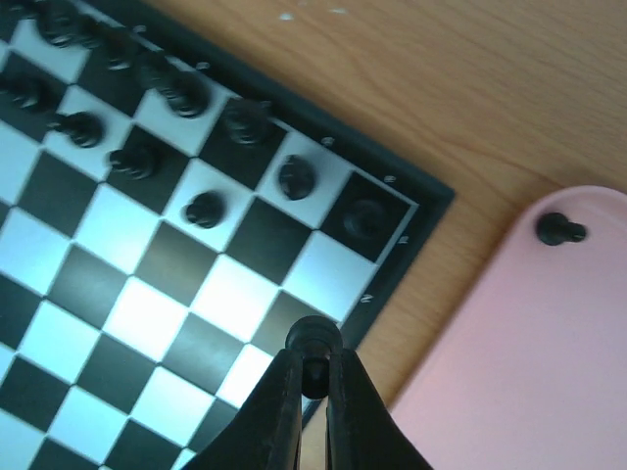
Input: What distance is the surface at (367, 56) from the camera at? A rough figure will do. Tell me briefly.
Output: Measured from the camera, the surface at (367, 56) is 18 cm away.
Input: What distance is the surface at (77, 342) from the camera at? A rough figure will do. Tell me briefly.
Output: Measured from the camera, the surface at (77, 342) is 18 cm away.
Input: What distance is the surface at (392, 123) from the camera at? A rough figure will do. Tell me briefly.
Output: Measured from the camera, the surface at (392, 123) is 18 cm away.
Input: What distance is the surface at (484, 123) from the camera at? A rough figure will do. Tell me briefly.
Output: Measured from the camera, the surface at (484, 123) is 18 cm away.
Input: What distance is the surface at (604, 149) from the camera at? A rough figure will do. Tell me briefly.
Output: Measured from the camera, the surface at (604, 149) is 18 cm away.
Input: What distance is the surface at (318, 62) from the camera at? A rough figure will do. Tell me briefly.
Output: Measured from the camera, the surface at (318, 62) is 18 cm away.
